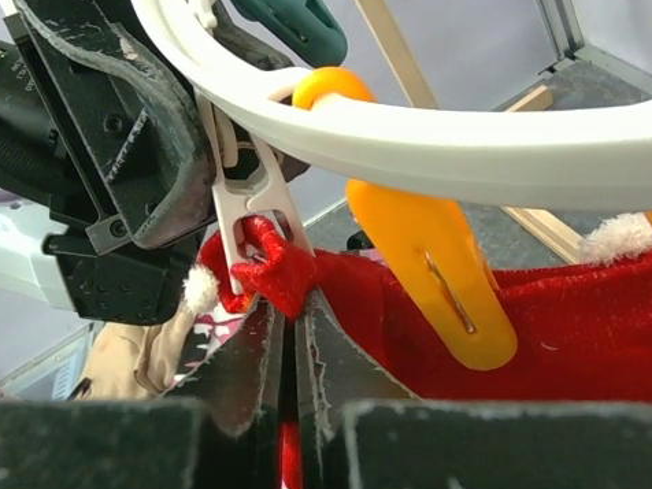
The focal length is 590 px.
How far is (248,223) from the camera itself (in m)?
0.14

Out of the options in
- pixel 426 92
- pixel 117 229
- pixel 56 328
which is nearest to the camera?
pixel 117 229

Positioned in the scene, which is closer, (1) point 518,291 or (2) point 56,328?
(1) point 518,291

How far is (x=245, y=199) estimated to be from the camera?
0.14 m

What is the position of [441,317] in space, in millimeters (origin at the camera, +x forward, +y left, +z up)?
(126, -24, -15)

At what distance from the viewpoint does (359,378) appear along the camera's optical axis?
0.09 metres

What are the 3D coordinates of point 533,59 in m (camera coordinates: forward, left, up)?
(0.808, -0.281, 0.252)

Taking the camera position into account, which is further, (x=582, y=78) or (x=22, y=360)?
(x=22, y=360)

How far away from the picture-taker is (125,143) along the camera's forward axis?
0.583 ft

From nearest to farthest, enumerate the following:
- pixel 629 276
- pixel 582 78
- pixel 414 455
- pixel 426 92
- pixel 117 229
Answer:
pixel 414 455
pixel 629 276
pixel 117 229
pixel 426 92
pixel 582 78

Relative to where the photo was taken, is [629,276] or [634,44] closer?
[629,276]

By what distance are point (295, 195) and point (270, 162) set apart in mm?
686

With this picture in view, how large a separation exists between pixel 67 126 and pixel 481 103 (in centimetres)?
71.7

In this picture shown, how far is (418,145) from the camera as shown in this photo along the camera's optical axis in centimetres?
8.5

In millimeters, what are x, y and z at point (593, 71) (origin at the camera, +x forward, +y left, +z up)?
(709, -317, 205)

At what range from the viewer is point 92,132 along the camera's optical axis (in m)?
0.18

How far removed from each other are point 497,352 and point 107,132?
13.1 cm

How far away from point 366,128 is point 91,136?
0.12 metres

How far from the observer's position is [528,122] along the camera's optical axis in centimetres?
7.9

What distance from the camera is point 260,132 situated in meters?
0.10

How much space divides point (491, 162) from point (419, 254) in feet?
0.12

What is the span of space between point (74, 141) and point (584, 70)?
0.67m

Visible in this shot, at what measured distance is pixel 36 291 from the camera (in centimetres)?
32.8
